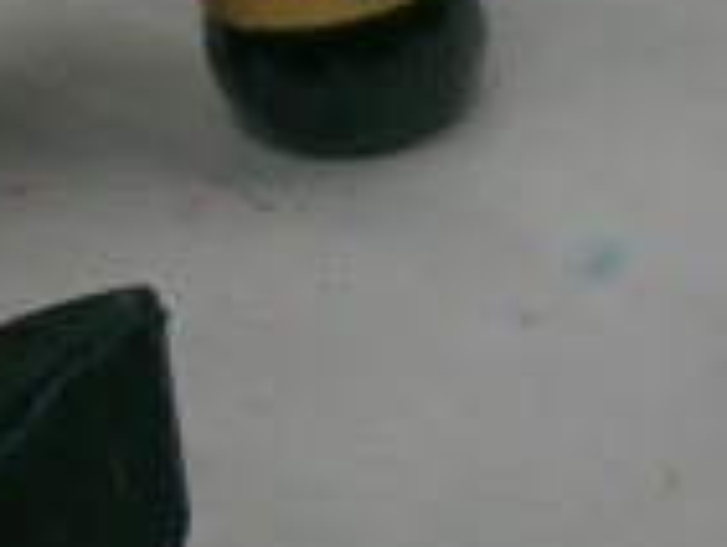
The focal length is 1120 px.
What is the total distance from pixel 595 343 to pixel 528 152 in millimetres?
68

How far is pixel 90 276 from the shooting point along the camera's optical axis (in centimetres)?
25.2

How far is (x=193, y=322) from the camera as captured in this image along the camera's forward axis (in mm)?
233

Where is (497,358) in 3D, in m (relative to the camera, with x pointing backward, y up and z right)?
(-0.208, -0.016, 0.025)

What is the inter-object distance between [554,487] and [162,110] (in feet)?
0.54

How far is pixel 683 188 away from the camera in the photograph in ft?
0.78

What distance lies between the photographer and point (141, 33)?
0.34 meters

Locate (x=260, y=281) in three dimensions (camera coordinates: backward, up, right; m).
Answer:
(-0.239, -0.002, -0.019)

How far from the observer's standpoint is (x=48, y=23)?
35.7 cm

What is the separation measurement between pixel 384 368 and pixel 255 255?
0.05 m

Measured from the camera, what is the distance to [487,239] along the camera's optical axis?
0.777 ft

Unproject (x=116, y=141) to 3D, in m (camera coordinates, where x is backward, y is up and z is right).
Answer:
(-0.294, 0.032, -0.058)

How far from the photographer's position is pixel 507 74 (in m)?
0.29

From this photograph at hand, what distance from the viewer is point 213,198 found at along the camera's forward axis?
26.8 cm

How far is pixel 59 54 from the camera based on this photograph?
1.113ft
